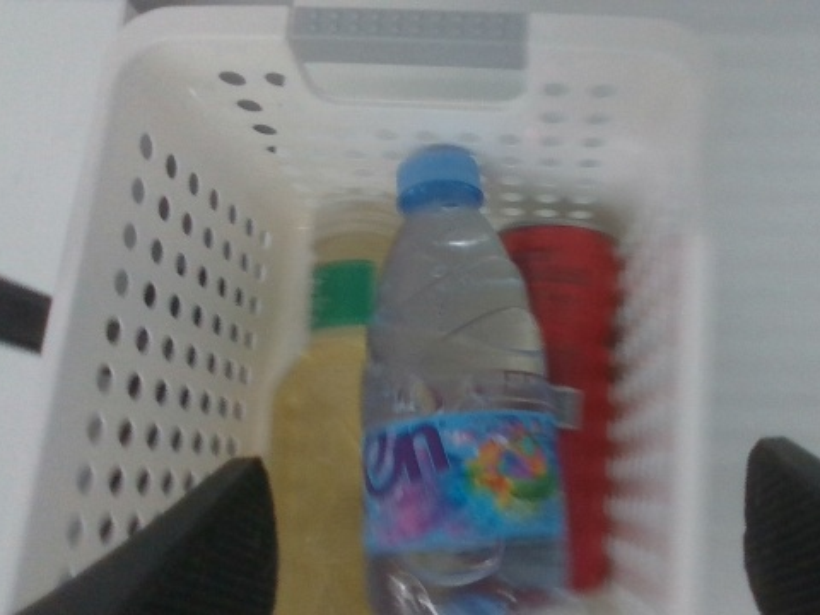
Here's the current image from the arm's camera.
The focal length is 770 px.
[request] How close are the fingertips to the dustbin near (149, 308), distance-wise, in centimeters?
[reply] 18.0
[request] Determine whether the gripper is lined up with the yellow-liquid bottle near (325, 426) to a tolerance of 4 cm. Yes or no?
[reply] No.
[request] Tell me the along-axis distance from the gripper's tips to the red can near (569, 342). In centimeters, please.
[reply] 17.3
[request] Sideways, where's the red can near (569, 342) compared to the fingertips, in centimeters? Use signs: + is left.
[reply] -2.6
